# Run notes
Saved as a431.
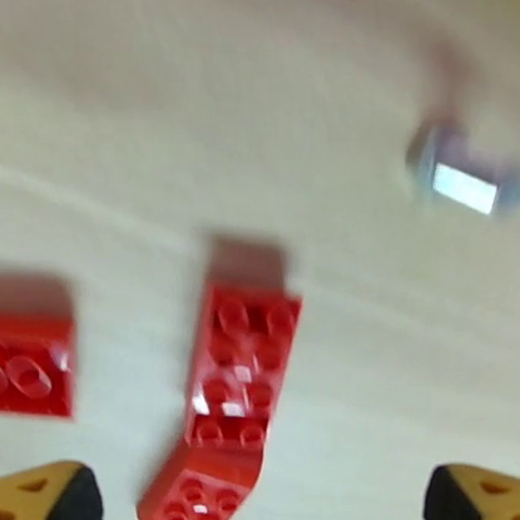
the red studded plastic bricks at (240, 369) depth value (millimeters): 179
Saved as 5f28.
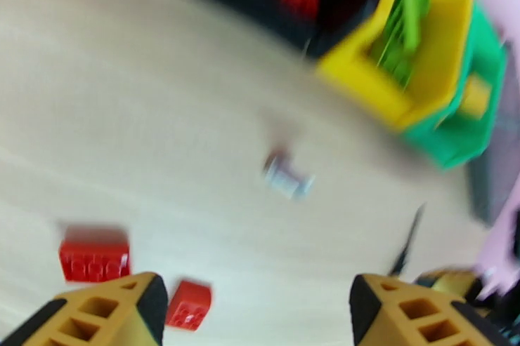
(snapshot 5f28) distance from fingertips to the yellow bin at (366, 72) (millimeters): 187
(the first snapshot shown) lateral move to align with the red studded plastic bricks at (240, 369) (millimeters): 9 left
